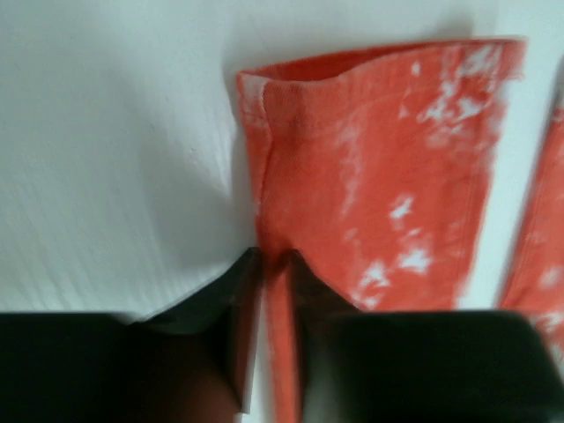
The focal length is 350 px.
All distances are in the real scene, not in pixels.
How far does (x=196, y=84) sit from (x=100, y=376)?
10.8 cm

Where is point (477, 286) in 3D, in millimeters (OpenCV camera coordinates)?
(133, 48, 235)

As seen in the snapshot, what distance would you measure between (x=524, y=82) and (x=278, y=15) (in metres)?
0.146

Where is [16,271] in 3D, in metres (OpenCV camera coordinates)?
(-0.091, 0.019, 0.116)

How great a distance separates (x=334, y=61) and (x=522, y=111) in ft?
0.418

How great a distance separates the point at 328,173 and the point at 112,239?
0.088 meters

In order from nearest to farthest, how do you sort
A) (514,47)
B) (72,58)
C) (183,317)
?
1. (183,317)
2. (72,58)
3. (514,47)

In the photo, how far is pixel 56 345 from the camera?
3.2cm

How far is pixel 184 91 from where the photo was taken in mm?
118

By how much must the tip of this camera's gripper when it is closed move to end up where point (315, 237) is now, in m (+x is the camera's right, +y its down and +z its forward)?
(0.020, -0.007, 0.006)

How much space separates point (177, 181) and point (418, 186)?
0.115 meters

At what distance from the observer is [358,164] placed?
153 mm

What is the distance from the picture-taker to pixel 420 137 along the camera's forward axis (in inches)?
6.36

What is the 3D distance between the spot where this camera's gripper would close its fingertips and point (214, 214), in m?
0.030

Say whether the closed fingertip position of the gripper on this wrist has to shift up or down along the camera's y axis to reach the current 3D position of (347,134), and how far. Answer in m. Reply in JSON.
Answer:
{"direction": "up", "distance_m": 0.051}

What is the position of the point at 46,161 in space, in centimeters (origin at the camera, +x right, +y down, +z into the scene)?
(-7.6, -1.7, 10.8)

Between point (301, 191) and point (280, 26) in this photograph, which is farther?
point (301, 191)

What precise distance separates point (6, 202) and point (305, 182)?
104 millimetres

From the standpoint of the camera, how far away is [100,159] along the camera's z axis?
114 millimetres

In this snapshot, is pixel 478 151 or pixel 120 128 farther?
pixel 478 151

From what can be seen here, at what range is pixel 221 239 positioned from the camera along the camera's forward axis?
143 mm

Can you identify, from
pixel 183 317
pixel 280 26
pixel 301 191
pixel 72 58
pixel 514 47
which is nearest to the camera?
pixel 183 317

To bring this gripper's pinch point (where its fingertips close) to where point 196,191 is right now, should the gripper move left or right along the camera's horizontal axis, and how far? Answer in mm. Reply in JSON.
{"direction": "left", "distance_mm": 28}

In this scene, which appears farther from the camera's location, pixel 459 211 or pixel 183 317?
pixel 459 211

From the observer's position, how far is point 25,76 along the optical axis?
0.099m

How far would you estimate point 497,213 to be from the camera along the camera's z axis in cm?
21.5

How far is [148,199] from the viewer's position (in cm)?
12.6
